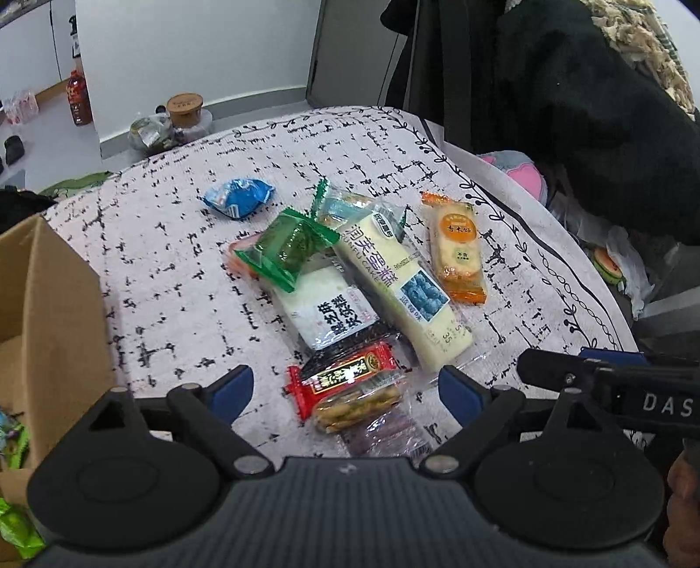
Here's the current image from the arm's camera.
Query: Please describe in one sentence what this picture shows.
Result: Several individually wrapped packets lie on a white patterned cloth in front of a black gripper, with an open box to the left and assorted belongings in the background.
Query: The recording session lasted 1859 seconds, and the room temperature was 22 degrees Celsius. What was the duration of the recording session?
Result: The recording session lasted 1859 seconds.
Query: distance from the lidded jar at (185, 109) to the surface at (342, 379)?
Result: Approx. 44.5 inches.
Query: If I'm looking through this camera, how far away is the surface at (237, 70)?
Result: Approx. 40.9 inches.
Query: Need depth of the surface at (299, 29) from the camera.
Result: Approx. 39.5 inches.
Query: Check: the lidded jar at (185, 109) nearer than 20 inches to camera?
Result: No.
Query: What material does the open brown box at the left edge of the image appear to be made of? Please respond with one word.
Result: Cardboard
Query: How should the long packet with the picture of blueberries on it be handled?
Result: It should be gripped gently so that its contents are not crushed.
